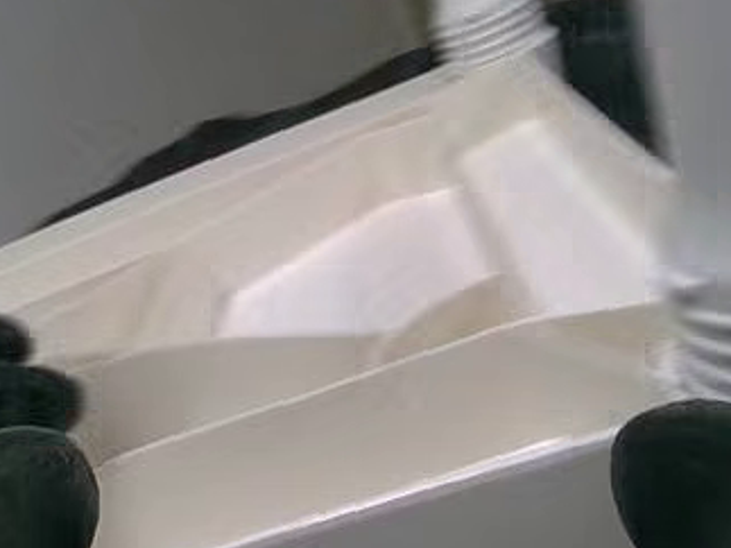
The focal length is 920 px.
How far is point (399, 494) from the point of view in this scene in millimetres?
185

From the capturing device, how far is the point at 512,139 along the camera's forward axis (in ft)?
1.374

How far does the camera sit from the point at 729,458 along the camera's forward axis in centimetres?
8.4

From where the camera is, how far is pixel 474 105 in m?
0.422

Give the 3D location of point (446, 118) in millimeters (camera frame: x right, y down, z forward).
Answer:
(35, -68, 423)

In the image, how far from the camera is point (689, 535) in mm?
87

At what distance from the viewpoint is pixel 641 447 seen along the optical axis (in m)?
0.098

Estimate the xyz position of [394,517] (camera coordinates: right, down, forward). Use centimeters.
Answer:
(0.6, 5.0, 18.6)

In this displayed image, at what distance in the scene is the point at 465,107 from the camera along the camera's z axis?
42.2 cm

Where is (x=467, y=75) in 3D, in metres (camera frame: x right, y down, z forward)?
(0.044, -0.087, 0.423)

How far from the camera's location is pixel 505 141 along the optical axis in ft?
1.374

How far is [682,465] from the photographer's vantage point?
90mm
